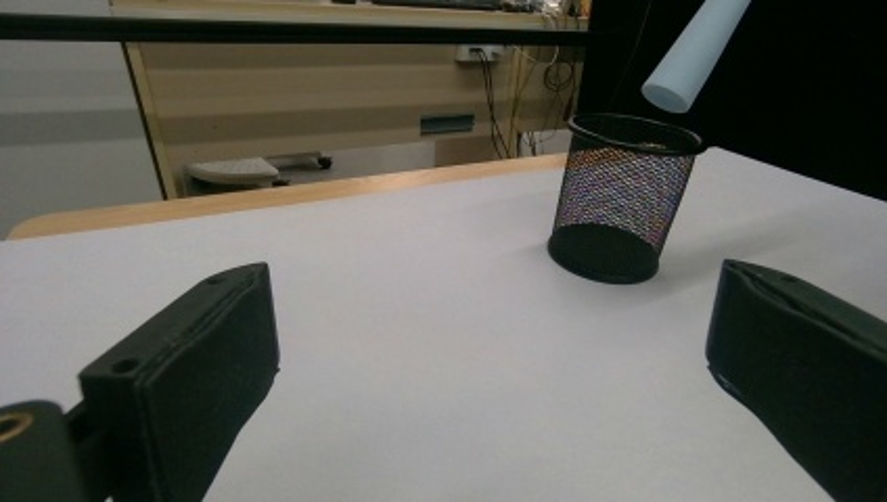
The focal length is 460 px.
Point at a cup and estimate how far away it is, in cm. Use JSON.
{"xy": [632, 151], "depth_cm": 27.3}
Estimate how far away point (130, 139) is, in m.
1.15
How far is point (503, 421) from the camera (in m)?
0.21
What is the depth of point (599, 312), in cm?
28.7
